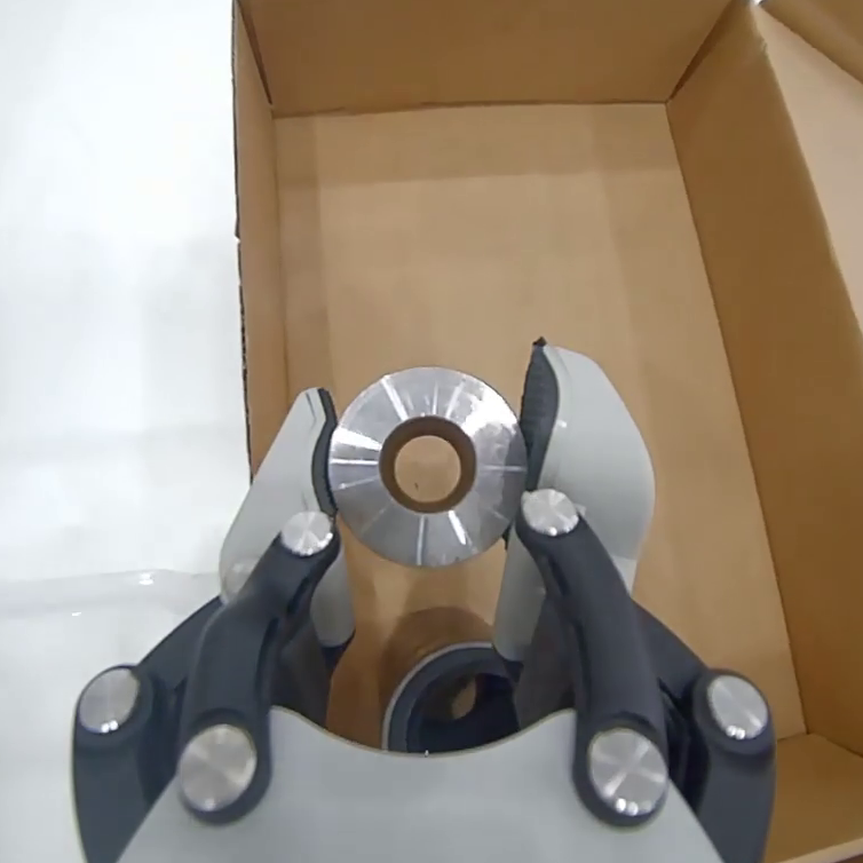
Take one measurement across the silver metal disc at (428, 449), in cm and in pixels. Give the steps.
True span ≈ 4.0 cm
Opposite edges: (428, 367), (428, 567)
Span in the image = 567 - 367 = 200 px
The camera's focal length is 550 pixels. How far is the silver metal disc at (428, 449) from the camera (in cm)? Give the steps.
Depth = focal length * true span / span in the image = 550 * 4.0 / 200 = 11.0 cm
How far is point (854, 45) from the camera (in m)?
0.239
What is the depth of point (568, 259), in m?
0.252
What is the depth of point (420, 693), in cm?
14.6
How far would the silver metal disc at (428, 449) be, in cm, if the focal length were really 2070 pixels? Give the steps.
Depth = focal length * true span / span in the image = 2070 * 4.0 / 200 = 41.4 cm
